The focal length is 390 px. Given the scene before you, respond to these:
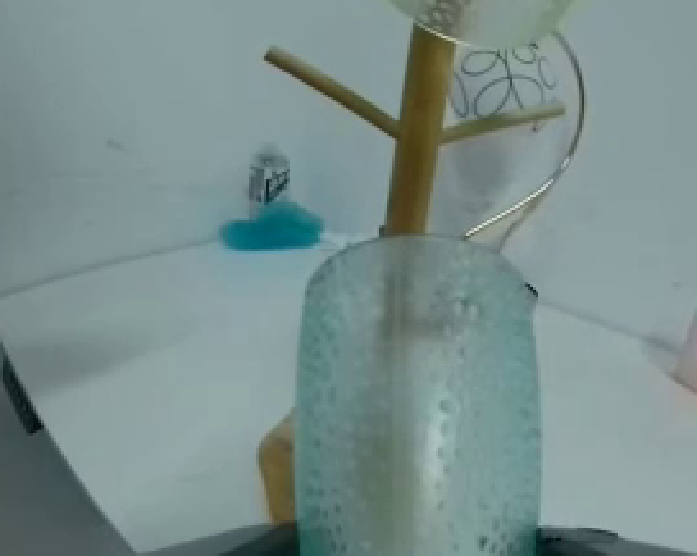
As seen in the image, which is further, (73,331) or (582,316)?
(582,316)

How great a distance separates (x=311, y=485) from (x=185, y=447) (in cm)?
21.8

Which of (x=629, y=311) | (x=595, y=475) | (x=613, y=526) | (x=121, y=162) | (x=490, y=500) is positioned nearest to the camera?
(x=490, y=500)

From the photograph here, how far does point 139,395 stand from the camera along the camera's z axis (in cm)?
30.8

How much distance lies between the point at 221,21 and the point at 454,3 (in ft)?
2.13

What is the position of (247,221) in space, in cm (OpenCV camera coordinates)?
(-18.6, -10.5, 71.9)

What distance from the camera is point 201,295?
0.51 meters

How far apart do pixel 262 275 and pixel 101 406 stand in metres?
0.33

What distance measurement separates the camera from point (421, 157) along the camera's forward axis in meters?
0.18

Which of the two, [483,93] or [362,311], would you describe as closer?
[362,311]

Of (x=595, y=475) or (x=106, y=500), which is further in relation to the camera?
(x=595, y=475)

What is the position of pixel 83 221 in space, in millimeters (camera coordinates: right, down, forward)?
(-394, -92, 541)

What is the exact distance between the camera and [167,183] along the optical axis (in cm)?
63.1

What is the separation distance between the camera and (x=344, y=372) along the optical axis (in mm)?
86

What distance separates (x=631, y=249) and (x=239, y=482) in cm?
58.0

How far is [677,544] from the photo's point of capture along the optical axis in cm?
17.1

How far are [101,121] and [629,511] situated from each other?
29.92 inches

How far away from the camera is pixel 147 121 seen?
57.3 centimetres

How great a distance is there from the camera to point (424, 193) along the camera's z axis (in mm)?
182

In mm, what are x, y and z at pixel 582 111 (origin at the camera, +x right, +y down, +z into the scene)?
(318, -246, 472)

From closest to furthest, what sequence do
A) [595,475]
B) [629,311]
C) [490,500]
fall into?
[490,500]
[595,475]
[629,311]

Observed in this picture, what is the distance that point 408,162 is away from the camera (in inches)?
6.97

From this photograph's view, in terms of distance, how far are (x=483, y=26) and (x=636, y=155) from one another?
0.50m
